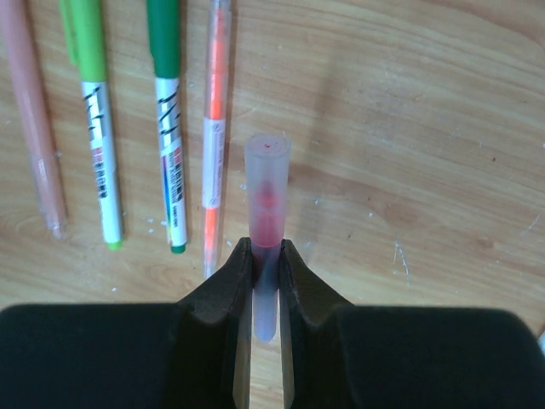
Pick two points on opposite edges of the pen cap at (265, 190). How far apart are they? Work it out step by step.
Actual size: about 1.2 cm
Edge pixels: (247, 190), (286, 190)
Size in pixels = 286 - 247 = 39 px
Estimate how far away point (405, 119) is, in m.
0.148
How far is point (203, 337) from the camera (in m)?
0.043
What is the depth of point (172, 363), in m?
0.032
